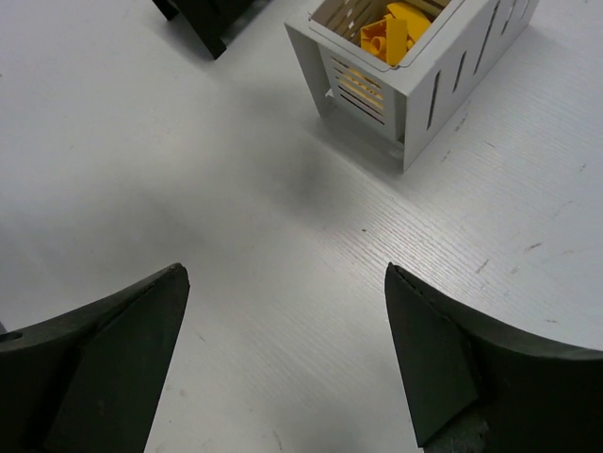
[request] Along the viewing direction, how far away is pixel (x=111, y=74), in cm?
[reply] 47.1 cm
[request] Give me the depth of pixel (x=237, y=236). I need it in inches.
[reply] 14.7 in
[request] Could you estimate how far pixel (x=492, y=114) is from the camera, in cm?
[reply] 33.7 cm
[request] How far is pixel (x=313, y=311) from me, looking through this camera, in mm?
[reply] 336 mm
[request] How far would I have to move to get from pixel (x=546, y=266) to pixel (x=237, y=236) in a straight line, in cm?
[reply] 27.5 cm
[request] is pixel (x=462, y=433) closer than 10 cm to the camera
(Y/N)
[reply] Y
